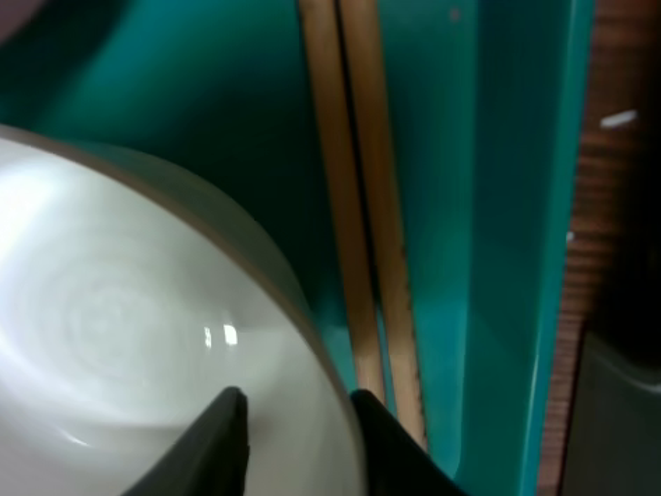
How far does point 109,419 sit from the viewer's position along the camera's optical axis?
0.368 ft

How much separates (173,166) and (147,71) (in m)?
0.021

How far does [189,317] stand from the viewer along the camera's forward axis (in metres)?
0.104

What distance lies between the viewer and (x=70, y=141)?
97 mm

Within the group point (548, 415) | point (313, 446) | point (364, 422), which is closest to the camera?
point (364, 422)

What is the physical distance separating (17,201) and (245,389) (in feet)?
0.220

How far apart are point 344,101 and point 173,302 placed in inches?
2.33

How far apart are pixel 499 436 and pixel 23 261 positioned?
12.3 centimetres

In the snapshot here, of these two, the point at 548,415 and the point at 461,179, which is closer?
the point at 461,179

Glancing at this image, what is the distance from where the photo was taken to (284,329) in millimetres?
104

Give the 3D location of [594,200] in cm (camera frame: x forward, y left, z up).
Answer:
(10.7, -6.0, 1.1)

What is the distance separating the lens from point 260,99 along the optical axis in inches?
3.82

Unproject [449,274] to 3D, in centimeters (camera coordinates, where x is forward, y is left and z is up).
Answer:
(11.1, -2.8, -0.6)

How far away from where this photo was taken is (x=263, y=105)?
97 millimetres

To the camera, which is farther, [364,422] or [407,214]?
[407,214]

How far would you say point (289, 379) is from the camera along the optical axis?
10.5 centimetres

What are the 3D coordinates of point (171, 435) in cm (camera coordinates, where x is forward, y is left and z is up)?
(11.4, 4.1, -4.8)

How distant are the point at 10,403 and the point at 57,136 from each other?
67 mm

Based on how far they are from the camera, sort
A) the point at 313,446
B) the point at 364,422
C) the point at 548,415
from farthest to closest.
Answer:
the point at 548,415 → the point at 313,446 → the point at 364,422

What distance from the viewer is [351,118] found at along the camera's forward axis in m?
0.098

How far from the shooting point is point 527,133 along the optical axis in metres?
0.093
